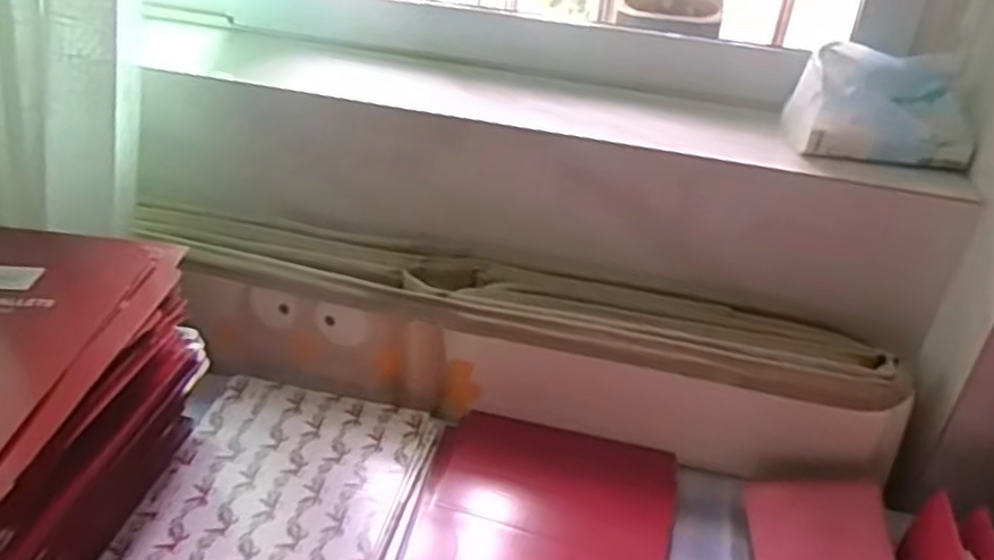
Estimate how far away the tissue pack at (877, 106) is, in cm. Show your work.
Edges: (781, 113), (973, 134)
Real size ≈ 15.3 cm
Apparent size = sqrt((973 - 781)^2 + (134 - 113)^2) = 193 px
Focal length ≈ 820 px
Distance = focal length * real size / apparent size = 820 * 15.3 / 193 = 65.0 cm
